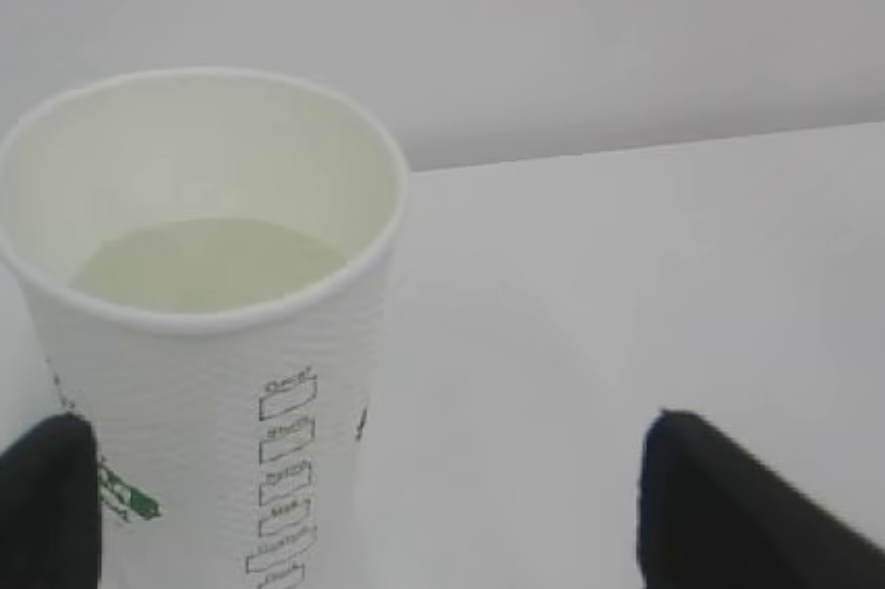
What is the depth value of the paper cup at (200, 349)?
168 millimetres
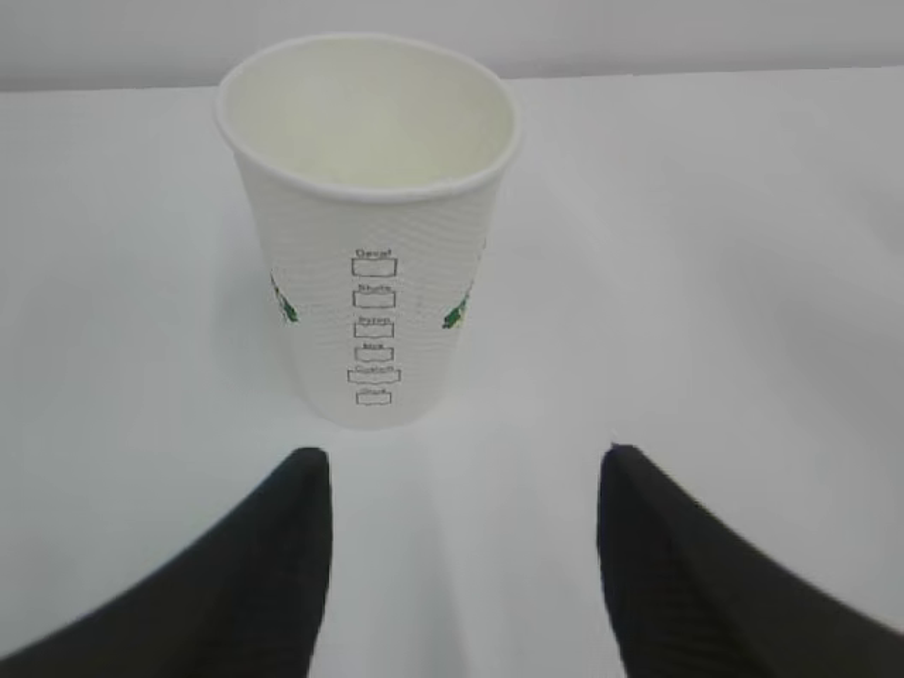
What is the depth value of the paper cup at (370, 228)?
174 millimetres
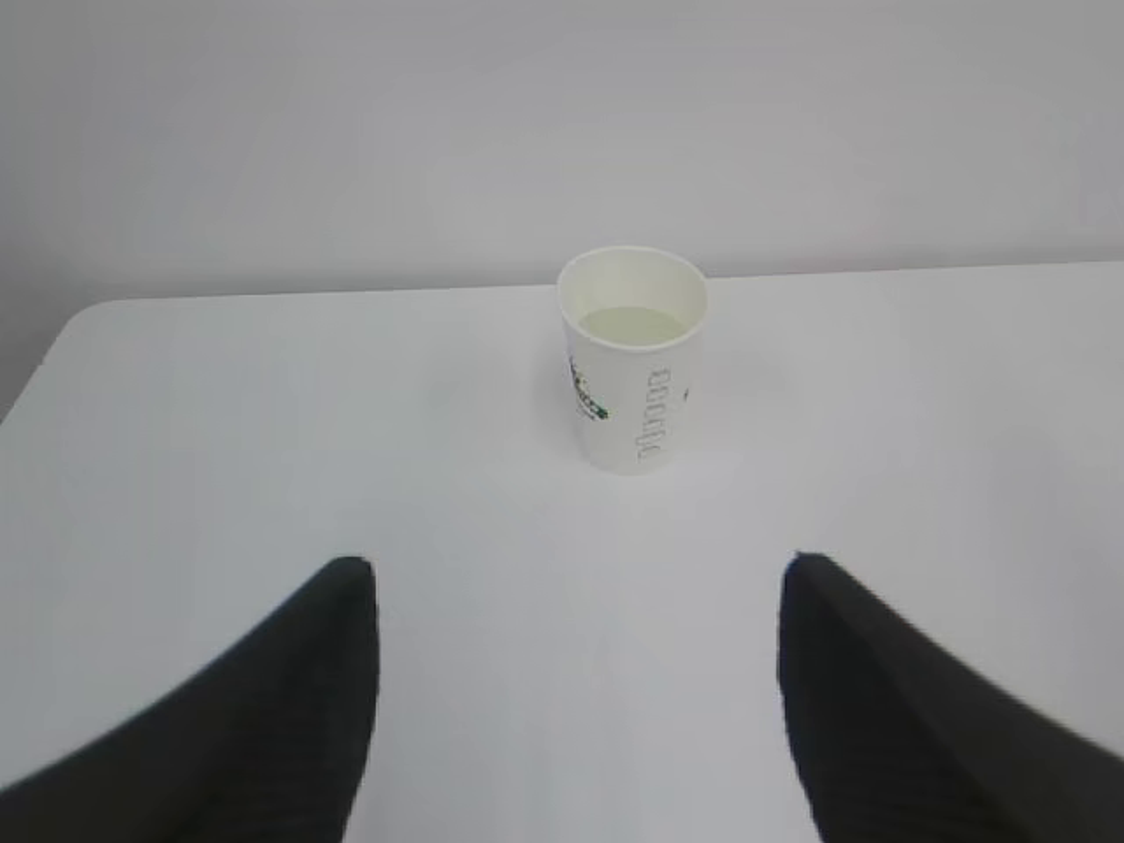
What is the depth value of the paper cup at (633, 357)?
428 millimetres
